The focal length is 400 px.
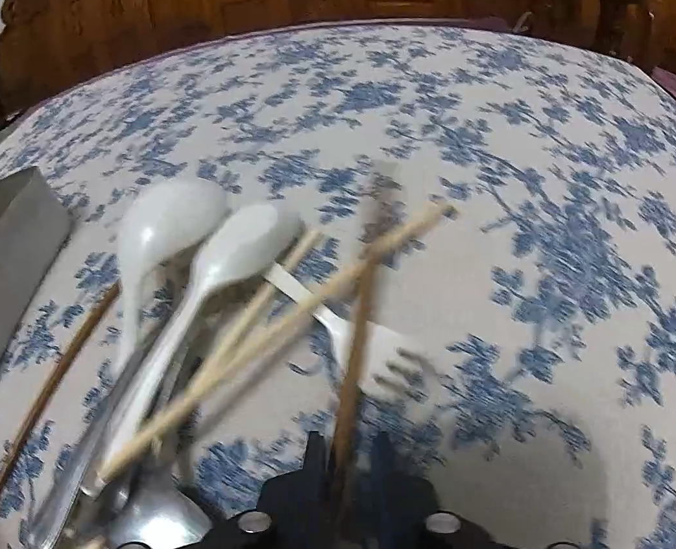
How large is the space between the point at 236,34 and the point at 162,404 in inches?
50.15

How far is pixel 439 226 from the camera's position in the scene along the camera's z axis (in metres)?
0.192

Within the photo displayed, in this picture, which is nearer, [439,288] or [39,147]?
[439,288]

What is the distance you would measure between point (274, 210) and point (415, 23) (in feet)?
3.258

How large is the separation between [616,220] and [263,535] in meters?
0.230

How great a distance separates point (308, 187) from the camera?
0.226 meters

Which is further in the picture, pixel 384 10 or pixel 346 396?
pixel 384 10

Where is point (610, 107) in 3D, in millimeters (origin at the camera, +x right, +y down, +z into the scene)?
(252, -173, 293)

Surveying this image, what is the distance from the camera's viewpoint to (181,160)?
0.908 ft

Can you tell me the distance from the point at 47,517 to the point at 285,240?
15.3 cm

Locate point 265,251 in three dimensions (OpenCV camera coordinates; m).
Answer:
(-0.030, -0.010, 0.165)

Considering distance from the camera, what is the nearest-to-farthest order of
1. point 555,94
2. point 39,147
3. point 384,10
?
1. point 555,94
2. point 39,147
3. point 384,10

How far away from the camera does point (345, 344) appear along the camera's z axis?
0.477ft

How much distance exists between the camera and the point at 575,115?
27.5 cm

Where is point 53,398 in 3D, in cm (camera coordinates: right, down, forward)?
(-14.0, 5.3, 15.2)

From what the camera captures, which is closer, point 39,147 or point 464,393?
point 464,393

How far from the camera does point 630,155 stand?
23.6cm

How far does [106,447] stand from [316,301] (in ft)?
0.335

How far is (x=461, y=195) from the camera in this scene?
8.16 inches

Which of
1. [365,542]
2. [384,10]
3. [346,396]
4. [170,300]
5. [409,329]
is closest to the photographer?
[365,542]

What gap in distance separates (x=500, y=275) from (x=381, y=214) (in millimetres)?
67

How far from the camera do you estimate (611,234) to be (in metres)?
0.180

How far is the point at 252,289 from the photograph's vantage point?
17.5 cm
